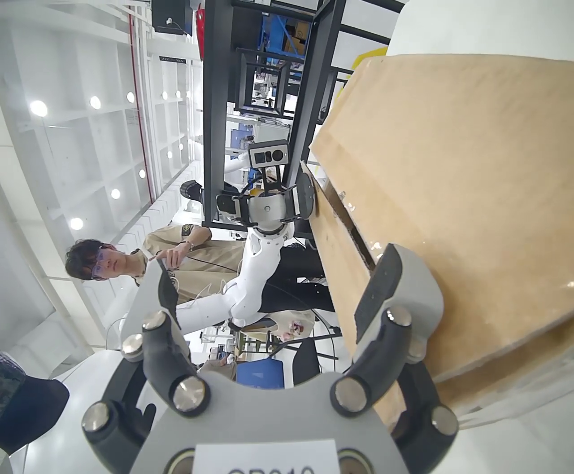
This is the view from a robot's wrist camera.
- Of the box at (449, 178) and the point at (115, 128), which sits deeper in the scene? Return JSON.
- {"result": "point at (115, 128)"}
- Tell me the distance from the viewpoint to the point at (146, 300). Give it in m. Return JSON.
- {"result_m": 0.089}
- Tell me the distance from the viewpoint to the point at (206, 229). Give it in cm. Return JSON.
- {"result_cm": 109.9}
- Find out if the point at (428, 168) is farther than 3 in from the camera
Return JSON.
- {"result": true}
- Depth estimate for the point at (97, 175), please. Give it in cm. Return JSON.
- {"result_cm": 404.3}
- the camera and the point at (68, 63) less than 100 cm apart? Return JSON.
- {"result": false}
